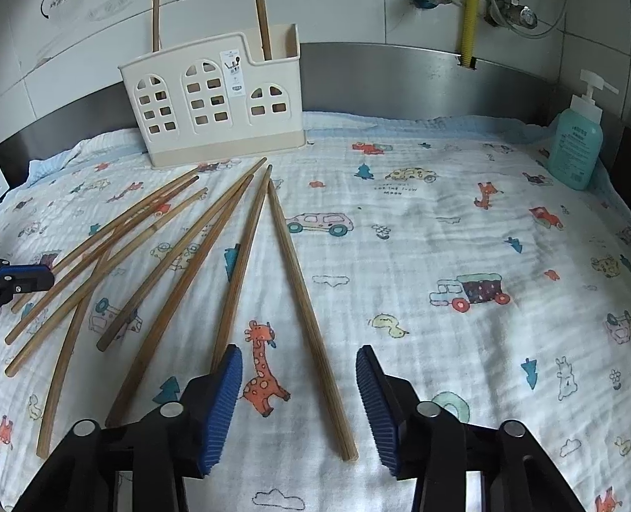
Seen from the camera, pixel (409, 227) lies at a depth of 0.22m.
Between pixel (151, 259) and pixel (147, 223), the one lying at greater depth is pixel (147, 223).
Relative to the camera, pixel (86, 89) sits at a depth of 0.36m.
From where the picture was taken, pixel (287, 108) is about 0.29m away.
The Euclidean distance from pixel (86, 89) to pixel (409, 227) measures 0.56m.
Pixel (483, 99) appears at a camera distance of 0.38m.
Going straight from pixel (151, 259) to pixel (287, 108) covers 0.20m.
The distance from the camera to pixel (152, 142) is 0.30m.
